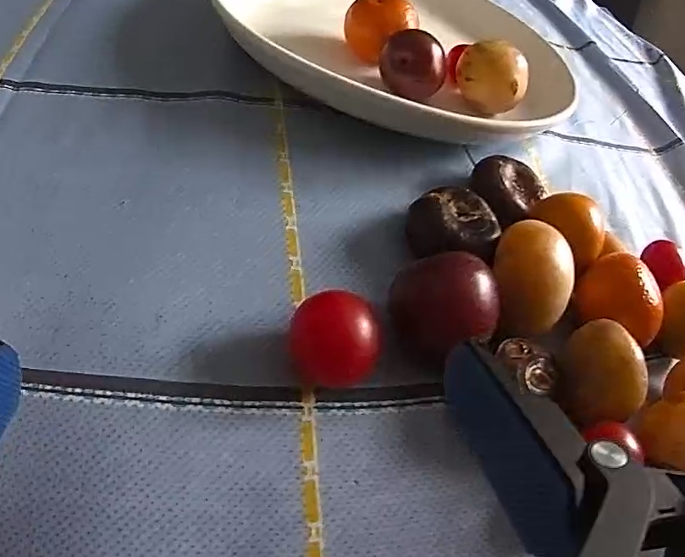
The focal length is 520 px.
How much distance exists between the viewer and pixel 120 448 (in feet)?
0.460

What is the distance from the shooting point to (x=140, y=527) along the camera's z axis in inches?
5.00

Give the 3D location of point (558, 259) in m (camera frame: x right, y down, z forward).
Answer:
(0.084, -0.005, 0.190)

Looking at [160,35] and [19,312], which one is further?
[160,35]

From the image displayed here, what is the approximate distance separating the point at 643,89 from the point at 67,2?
0.541 meters

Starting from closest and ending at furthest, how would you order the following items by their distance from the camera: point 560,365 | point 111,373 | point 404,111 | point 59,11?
point 111,373 → point 560,365 → point 404,111 → point 59,11

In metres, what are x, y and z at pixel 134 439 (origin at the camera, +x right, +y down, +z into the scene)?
(-0.060, 0.050, 0.143)

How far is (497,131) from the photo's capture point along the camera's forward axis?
0.247 meters

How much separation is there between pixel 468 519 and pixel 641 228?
8.99 inches

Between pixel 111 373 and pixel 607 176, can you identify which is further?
pixel 607 176

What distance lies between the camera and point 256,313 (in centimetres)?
18.5

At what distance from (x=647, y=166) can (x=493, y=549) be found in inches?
12.63

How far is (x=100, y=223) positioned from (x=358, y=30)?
193mm

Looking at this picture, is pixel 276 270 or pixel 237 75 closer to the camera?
pixel 276 270

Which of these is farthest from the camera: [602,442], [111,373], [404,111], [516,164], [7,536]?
[516,164]

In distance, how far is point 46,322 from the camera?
0.157 m

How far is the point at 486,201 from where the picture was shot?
0.791 feet

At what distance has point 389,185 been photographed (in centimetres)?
24.8

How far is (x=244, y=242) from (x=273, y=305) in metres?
0.031

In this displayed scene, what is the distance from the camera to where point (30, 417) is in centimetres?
13.5

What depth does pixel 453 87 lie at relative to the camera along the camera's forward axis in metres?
0.310

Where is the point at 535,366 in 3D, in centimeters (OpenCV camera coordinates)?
(7.0, 3.3, 17.6)

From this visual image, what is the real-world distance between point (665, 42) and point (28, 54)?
6.016 feet
